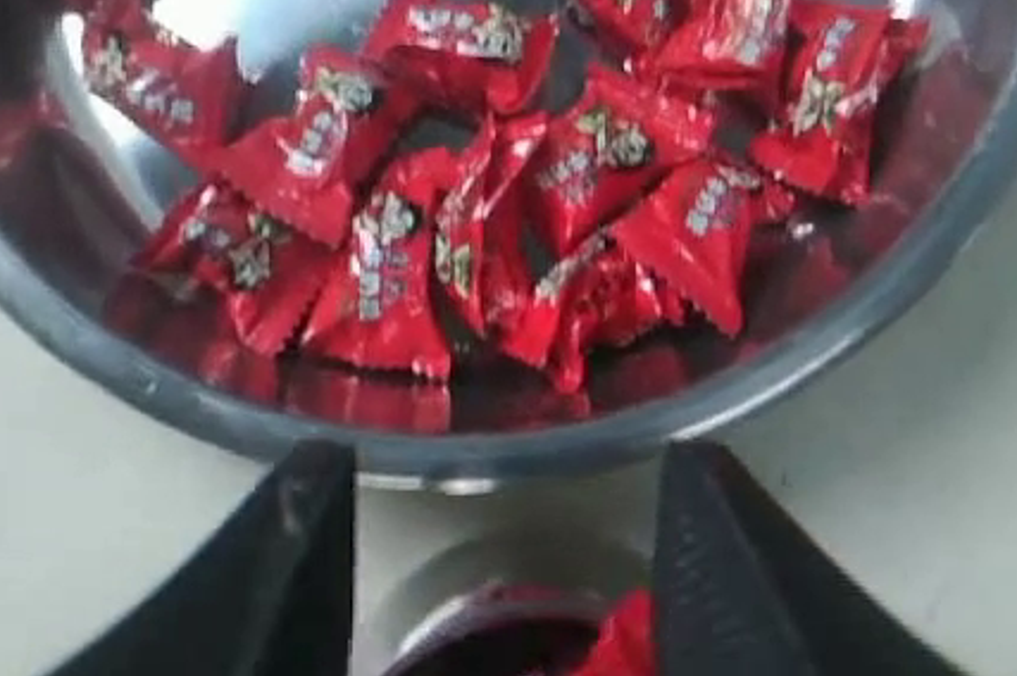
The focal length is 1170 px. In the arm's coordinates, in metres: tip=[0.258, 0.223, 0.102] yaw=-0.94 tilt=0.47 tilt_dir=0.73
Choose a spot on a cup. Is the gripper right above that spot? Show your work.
Cup: pixel (453, 646)
Where the gripper would land: (529, 452)
Error right in the image ~ -0.010 m
Error up in the image ~ -0.022 m
Image right, in the arm's axes = (cos(yaw), sin(yaw)) = (cos(-0.94), sin(-0.94)) = (0.590, -0.808)
Image up, in the arm's axes = (-sin(yaw), cos(yaw)) = (0.808, 0.590)
Move = error right * image right + error up * image up = -0.010 * (0.590, -0.808) + (-0.022) * (0.808, 0.590) = (-0.024, -0.005) m
New position = tip + move = (0.258, 0.223) + (-0.024, -0.005) = (0.234, 0.218) m
Distance to move = sqrt((-0.024)**2 + (-0.005)**2) = 0.025 m
Lined up (within 0.02 m)? 0.025 >= 0.02, so no
